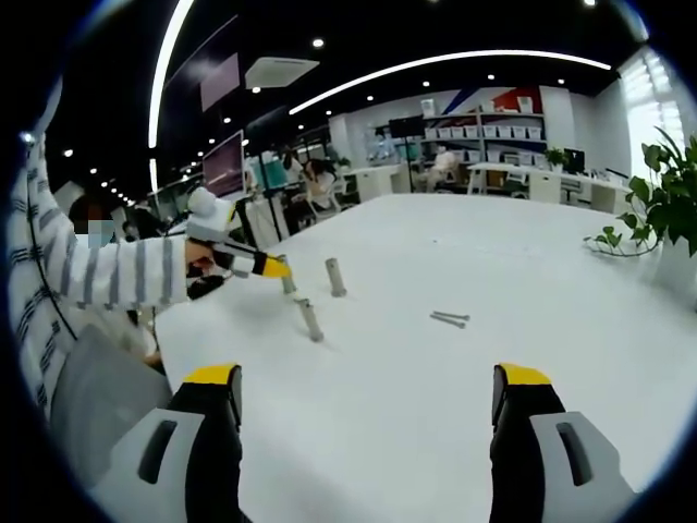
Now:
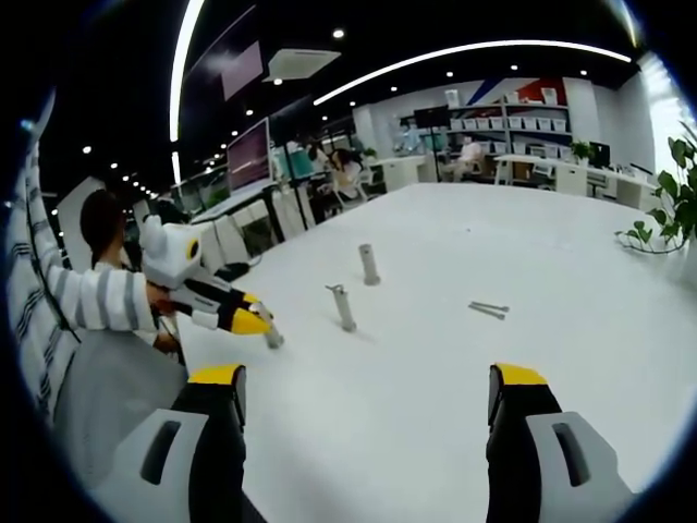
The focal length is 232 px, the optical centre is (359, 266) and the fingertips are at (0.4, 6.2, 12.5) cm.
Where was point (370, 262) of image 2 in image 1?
[336, 275]
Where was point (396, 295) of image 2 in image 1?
[362, 306]
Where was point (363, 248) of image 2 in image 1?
[329, 262]
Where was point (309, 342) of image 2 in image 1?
[277, 353]
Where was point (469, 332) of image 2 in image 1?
[433, 341]
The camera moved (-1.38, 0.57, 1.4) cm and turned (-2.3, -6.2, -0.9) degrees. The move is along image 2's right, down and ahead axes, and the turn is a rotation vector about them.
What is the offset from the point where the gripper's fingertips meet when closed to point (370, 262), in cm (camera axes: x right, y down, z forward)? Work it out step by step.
Match in image 1: (336, 275)
Lens distortion: small
Corrected for the turn = (336, 275) rotated by (2.3, 6.2, 0.9) degrees = (361, 265)
Shift in x = 361 − 370 = -9 px, too small to triangulate
Estimated depth ≈ 36.0 cm
Right of the camera = (x − centre x) × depth ÷ focal length = (370 − 359) × 36.0 ÷ 232 = 1.7 cm
Down from the camera = (y − centre y) × depth ÷ focal length = (262 − 266) × 36.0 ÷ 232 = -0.6 cm
From the fingertips = (right, down, depth) − fingertips = (1.7, -0.6, 36.0) − (0.4, 6.2, 12.5) = (1.3, -6.8, 23.5) cm
Between the fingers? no
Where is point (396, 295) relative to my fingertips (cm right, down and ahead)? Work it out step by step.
Match in image 1: (362, 306)
Lens distortion: small
Corrected for the turn = (362, 306) rotated by (2.3, 6.2, 0.9) degrees = (387, 297)
Shift in x = 387 − 396 = -9 px, too small to triangulate
Estimated depth ≈ 33.6 cm
Right of the camera = (x − centre x) × depth ÷ focal length = (396 − 359) × 33.6 ÷ 232 = 5.4 cm
Down from the camera = (y − centre y) × depth ÷ focal length = (295 − 266) × 33.6 ÷ 232 = 4.2 cm
From the fingertips = (right, down, depth) − fingertips = (5.4, 4.2, 33.6) − (0.4, 6.2, 12.5) = (5.0, -2.0, 21.1) cm
Between the fingers? no
